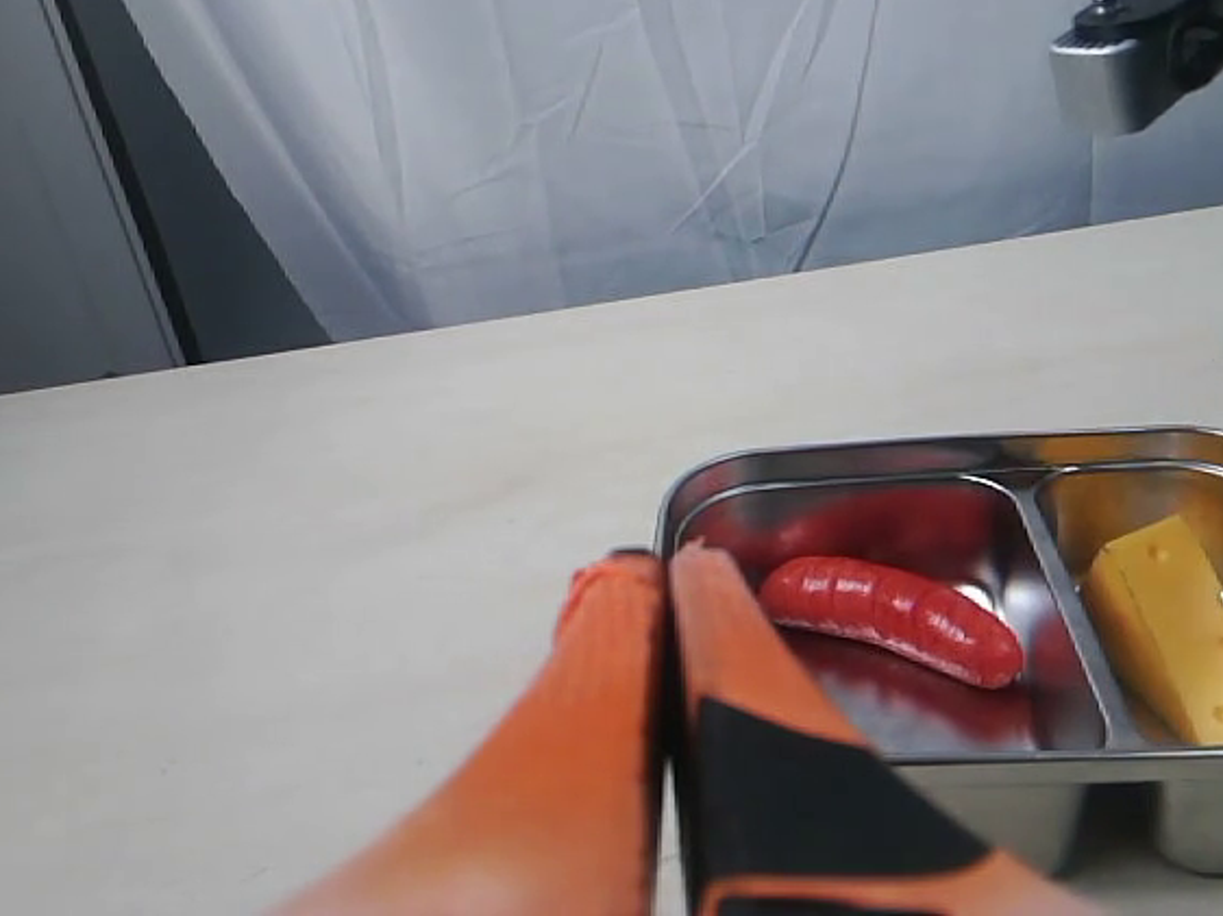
Width across the sausage seen at (895, 619), please. Measure in cm. Tell me briefly.
Answer: roughly 2.9 cm
The sausage seen at (895, 619): how long, in cm? Tell me briefly.
Answer: It comes to about 9.5 cm.
What's the depth of the sausage seen at (895, 619) in this frame, in cm? Tell me briefly.
Answer: Roughly 38.3 cm from the viewpoint.
